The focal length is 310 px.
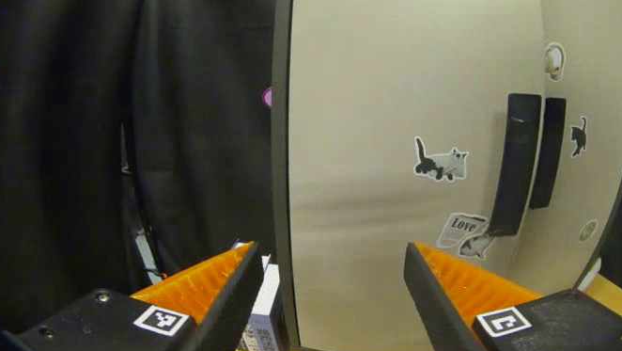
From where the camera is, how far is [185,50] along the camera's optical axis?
565 mm

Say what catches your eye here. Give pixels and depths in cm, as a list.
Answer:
- small white box [268,324]: 40.8 cm

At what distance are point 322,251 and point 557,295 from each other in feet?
0.92

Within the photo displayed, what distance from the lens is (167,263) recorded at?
734mm

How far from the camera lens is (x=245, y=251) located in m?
0.15

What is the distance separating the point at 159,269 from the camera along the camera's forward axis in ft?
2.42

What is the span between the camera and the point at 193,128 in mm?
634

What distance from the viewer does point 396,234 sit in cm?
31.7

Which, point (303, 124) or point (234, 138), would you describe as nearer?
point (303, 124)

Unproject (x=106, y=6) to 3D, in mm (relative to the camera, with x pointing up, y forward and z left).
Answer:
(346, 405, 426)

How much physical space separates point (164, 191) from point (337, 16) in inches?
23.80

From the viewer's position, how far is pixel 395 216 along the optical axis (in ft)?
1.02

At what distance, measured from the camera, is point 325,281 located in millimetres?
353

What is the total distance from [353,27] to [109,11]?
522 millimetres

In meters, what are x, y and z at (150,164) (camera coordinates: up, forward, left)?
(0.013, 0.637, 0.375)

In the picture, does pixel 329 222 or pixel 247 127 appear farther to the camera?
pixel 247 127

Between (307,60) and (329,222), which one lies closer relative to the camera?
(307,60)

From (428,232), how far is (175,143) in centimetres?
56.8
